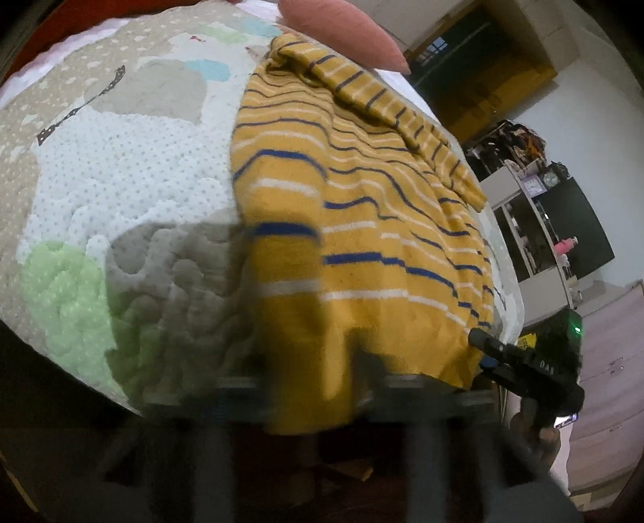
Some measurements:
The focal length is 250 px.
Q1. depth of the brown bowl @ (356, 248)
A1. This image doesn't seem to have a brown bowl in it.

